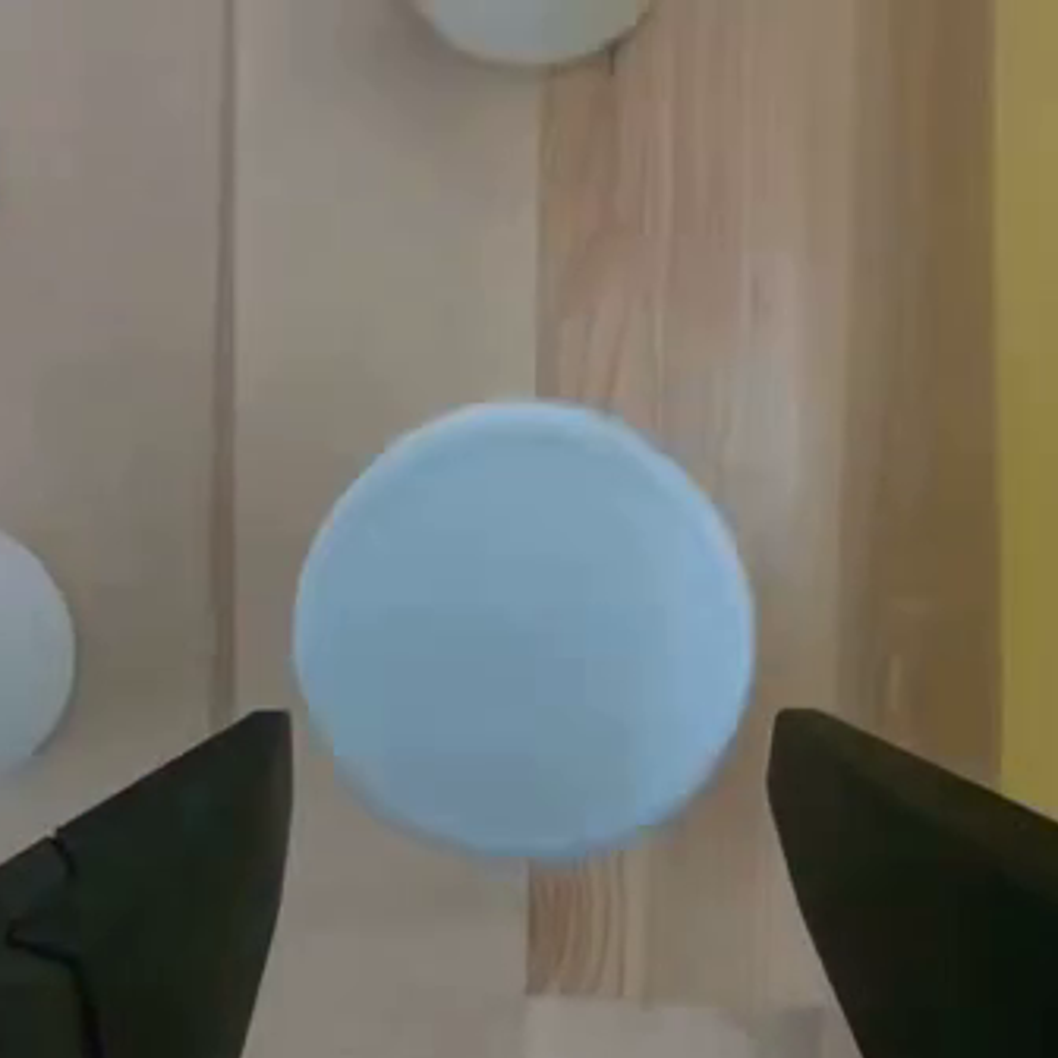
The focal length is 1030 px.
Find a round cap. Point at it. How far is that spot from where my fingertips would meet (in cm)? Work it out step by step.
Where the fingertips would meet: pixel (536, 746), depth ≈ 10.9 cm
Round cap: pixel (521, 609), depth ≈ 7.7 cm
Ahead = object depth − fingertip depth = 7.7 − 10.9 = -3.2 cm
Right of the fingertips ≈ -0.4 cm
Down from the fingertips ≈ -1.6 cm
Distance = √(ahead² + right² + down²) = √((-3.2)² + (-0.4)² + (-1.6)²) = 3.6 cm
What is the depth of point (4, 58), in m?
0.148
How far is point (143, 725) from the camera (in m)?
0.153
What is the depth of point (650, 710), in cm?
7.7
